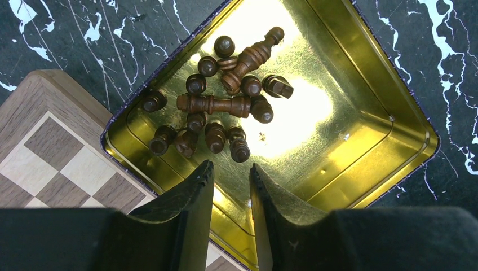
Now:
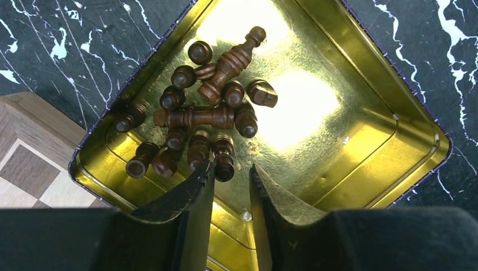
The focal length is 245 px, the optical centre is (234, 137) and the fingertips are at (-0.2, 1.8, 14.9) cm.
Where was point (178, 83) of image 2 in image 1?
[205, 70]
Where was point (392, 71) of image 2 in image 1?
[393, 74]
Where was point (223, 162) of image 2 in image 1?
[240, 144]
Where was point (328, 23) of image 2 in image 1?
[340, 29]
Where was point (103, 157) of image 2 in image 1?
[125, 135]
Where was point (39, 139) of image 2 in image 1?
[68, 113]
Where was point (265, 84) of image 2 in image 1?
[281, 78]
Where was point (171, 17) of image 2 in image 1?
[199, 12]
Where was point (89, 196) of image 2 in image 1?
[108, 171]
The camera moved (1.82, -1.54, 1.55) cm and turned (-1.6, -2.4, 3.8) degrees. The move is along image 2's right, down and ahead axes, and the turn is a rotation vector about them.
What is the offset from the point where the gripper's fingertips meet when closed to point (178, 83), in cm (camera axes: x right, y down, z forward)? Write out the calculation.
Match in image 1: (205, 70)
Lens distortion: small
With the camera's turn undone = (205, 70) rotated by (1.6, 2.4, -3.8) degrees = (211, 65)
Parallax in x = 211 - 178 = 33 px
Pixels from centre = 211 - 234 = -23 px
Depth = (focal length · move right - pixels from centre · move ahead) / parallax = (245 · 1.82 - (-23) · 1.55) / 33 = (445.9 - (-35.65)) / 33 = 481.55 / 33 = 14.6 cm
Right of the camera = (x - centre x) · depth / focal length = (178 - 234) · 14.6 / 245 = -3.3 cm
Down from the camera = (y - centre y) · depth / focal length = (83 - 137) · 14.6 / 245 = -3.2 cm
From the fingertips = (right, down, depth) - fingertips = (-3.3, -3.2, 14.6) - (-0.2, 1.8, 14.9) = (-3.1, -5.0, -0.3) cm
Would closing now pinch that exact spot? no
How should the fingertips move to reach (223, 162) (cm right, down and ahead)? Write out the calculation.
Match in image 1: (240, 144)
Lens distortion: small
With the camera's turn undone = (240, 144) rotated by (1.6, 2.4, -3.8) degrees = (250, 136)
Parallax in x = 250 - 223 = 27 px
Pixels from centre = 250 - 234 = 16 px
Depth = (focal length · move right - pixels from centre · move ahead) / parallax = (245 · 1.82 - 16 · 1.55) / 27 = (445.9 - 24.8) / 27 = 421.1 / 27 = 15.6 cm
Right of the camera = (x - centre x) · depth / focal length = (223 - 234) · 15.6 / 245 = -0.7 cm
Down from the camera = (y - centre y) · depth / focal length = (162 - 137) · 15.6 / 245 = 1.6 cm
From the fingertips = (right, down, depth) - fingertips = (-0.7, 1.6, 15.6) - (-0.2, 1.8, 14.9) = (-0.5, -0.2, 0.7) cm
Would closing now pinch that exact spot? maybe
